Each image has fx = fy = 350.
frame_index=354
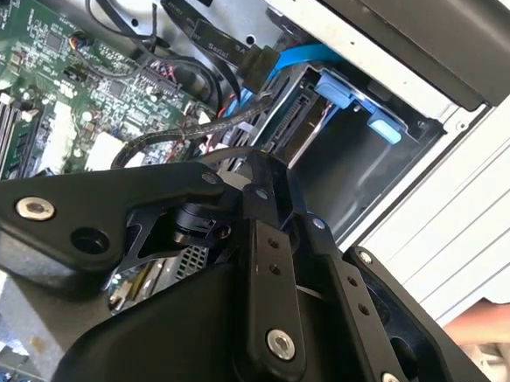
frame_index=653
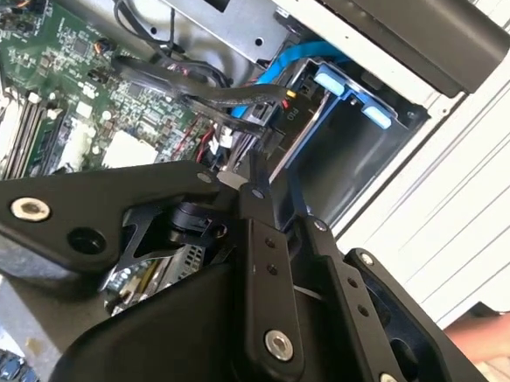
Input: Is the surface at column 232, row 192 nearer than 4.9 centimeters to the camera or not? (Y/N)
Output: N
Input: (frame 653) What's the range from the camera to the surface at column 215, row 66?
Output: 32.3 centimeters
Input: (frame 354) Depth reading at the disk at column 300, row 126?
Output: 17.4 centimeters
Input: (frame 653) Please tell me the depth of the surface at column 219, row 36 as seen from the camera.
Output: 22.8 centimeters
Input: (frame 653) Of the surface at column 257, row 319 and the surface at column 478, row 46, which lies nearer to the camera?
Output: the surface at column 257, row 319
